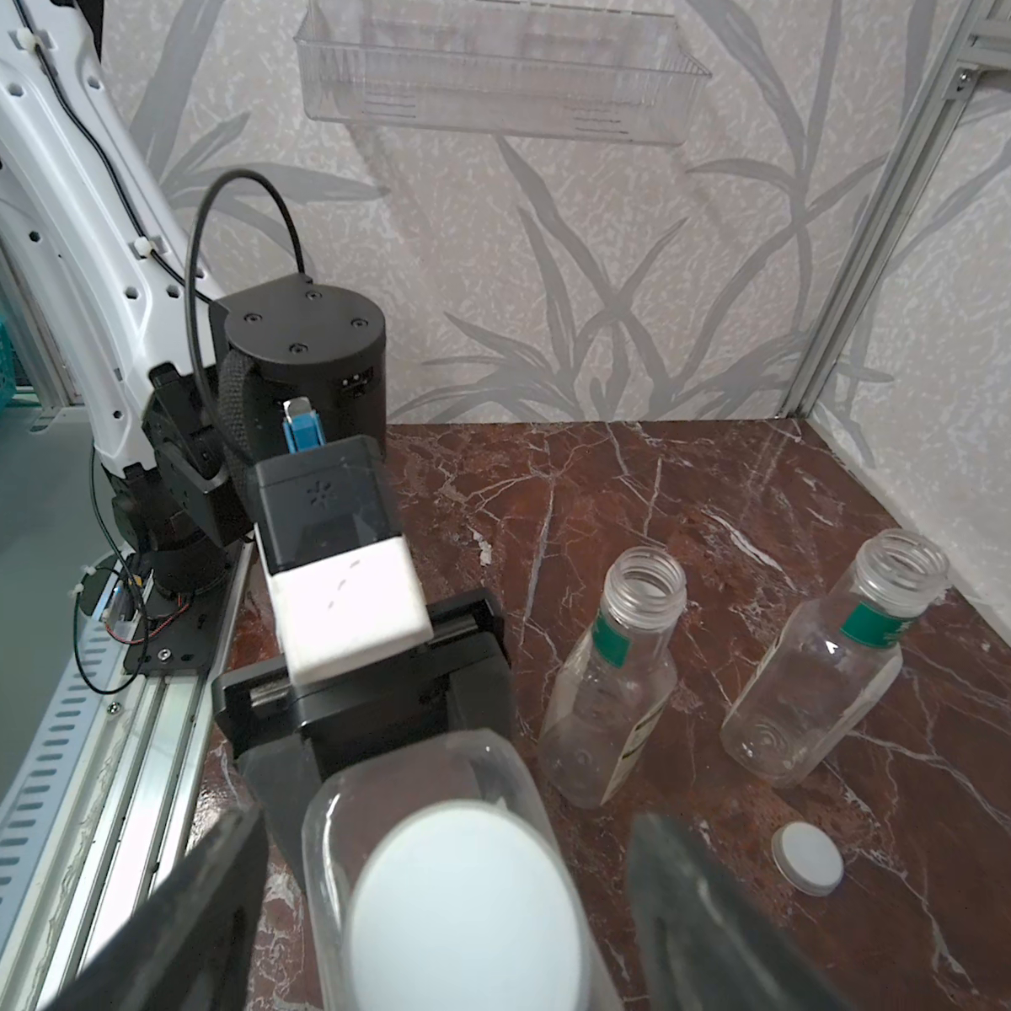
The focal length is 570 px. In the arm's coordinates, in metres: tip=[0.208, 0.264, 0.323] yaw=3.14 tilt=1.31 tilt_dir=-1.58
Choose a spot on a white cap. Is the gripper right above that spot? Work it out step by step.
White cap: pixel (801, 847)
Spot straight below the gripper: (447, 834)
Error right in the image ≈ 0.253 m
Error up in the image ≈ 0.113 m (measured in the arm's xy plane; from this camera angle, the point appears below the landing spot)
Image right, in the arm's axes = (cos(yaw), sin(yaw)) = (cos(3.14), sin(3.14)) = (-1.000, 0.002)
Image up, in the arm's axes = (-sin(yaw), cos(yaw)) = (-0.002, -1.000)
Move = error right · image right + error up · image up = 0.253 · (-1.000, 0.002) + 0.113 · (-0.002, -1.000) = (-0.253, -0.112) m
New position = tip + move = (0.208, 0.264) + (-0.253, -0.112) = (-0.045, 0.152) m
Distance to move = √((-0.253)² + (-0.112)²) = 0.277 m
Lined up (within 0.02 m)? 0.277 ≥ 0.02, so no
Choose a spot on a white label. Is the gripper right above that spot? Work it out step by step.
White label: pixel (644, 724)
Spot straight below the gripper: (447, 834)
Error right in the image ≈ 0.125 m
Error up in the image ≈ 0.139 m
Image right, in the arm's axes = (cos(yaw), sin(yaw)) = (cos(3.14), sin(3.14)) = (-1.000, 0.002)
Image up, in the arm's axes = (-sin(yaw), cos(yaw)) = (-0.002, -1.000)
Move = error right · image right + error up · image up = 0.125 · (-1.000, 0.002) + 0.139 · (-0.002, -1.000) = (-0.125, -0.139) m
New position = tip + move = (0.208, 0.264) + (-0.125, -0.139) = (0.083, 0.125) m
Distance to move = √((-0.125)² + (-0.139)²) = 0.187 m
Lined up (within 0.02 m)? 0.187 ≥ 0.02, so no
